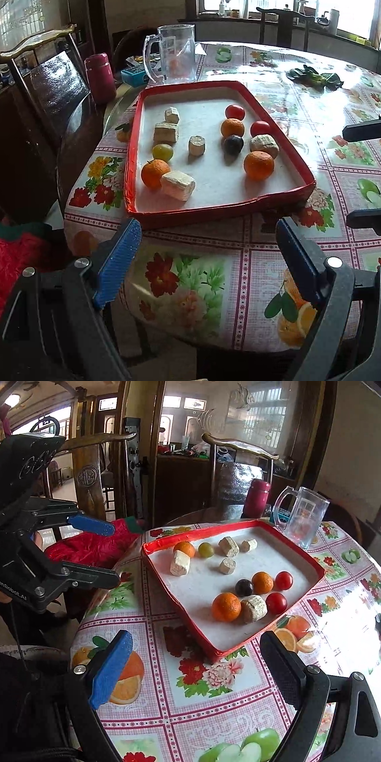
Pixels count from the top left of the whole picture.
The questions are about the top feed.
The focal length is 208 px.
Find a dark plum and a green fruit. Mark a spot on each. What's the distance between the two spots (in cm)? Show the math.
Dark plum: pixel (233, 145), depth ≈ 27.4 cm
Green fruit: pixel (162, 151), depth ≈ 26.4 cm
Offset in the image plane ≈ 9.3 cm
Depth offset = 27.4 − 26.4 = 1.0 cm
Total distance = √(offset in the image plane² + depth offset²) = √(9.3² + 1.0²) = 9.4 cm
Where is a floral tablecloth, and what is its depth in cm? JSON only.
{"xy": [336, 118], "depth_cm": 37.0}
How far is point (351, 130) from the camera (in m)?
0.16
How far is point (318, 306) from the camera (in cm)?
5.5
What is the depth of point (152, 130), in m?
0.33
